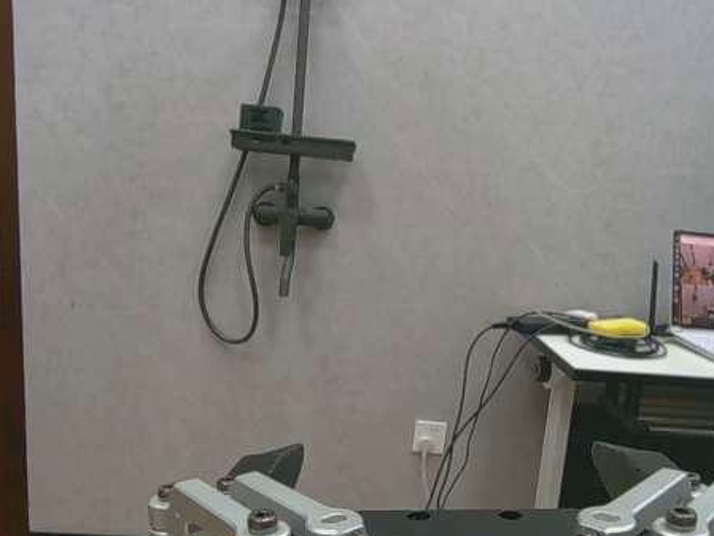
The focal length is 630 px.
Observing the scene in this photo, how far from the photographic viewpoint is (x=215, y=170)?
1.566 metres

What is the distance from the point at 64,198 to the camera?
1.578 metres

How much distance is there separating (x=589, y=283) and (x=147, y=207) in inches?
44.05

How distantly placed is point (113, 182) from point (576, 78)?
3.757 ft

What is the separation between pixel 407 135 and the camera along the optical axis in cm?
155.4

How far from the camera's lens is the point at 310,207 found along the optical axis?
1574mm

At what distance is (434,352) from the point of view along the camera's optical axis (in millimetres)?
1615

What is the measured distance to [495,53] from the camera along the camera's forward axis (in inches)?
60.19

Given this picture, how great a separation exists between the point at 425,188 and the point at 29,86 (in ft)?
3.100

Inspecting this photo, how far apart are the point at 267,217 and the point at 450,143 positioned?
47.7cm

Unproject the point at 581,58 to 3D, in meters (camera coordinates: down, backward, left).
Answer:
(-0.513, -1.526, -0.548)

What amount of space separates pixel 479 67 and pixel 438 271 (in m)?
0.504

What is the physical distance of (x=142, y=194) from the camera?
1.574 m

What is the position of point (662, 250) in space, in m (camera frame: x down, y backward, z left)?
(-0.047, -1.577, -0.795)

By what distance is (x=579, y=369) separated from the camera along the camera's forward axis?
3.617 feet

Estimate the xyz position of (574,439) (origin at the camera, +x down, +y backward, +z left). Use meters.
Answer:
(0.408, -1.431, -0.517)

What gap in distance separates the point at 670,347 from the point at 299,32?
1.082 metres

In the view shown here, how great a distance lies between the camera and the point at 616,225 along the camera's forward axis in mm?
1571
